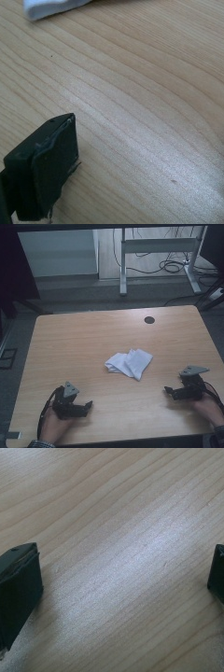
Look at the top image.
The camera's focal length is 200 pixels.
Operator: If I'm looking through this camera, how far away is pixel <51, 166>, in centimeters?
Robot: 7.1 centimeters
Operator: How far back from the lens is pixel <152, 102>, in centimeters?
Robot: 11.4 centimeters
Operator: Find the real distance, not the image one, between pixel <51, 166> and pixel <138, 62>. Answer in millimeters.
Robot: 85 millimeters
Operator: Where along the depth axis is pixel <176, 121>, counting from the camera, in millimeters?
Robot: 106 millimeters
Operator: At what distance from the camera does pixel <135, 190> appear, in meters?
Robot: 0.094 meters
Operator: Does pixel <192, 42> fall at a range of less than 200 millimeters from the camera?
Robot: Yep
